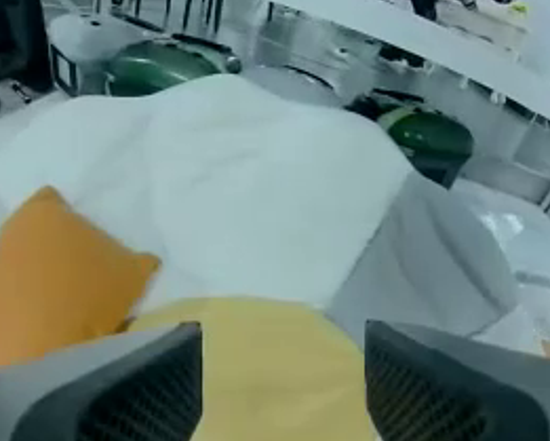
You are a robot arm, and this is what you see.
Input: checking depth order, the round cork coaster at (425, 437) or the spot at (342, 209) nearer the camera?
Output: round cork coaster not visible
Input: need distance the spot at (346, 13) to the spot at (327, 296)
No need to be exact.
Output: roughly 42cm
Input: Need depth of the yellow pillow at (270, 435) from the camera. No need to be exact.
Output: roughly 34cm
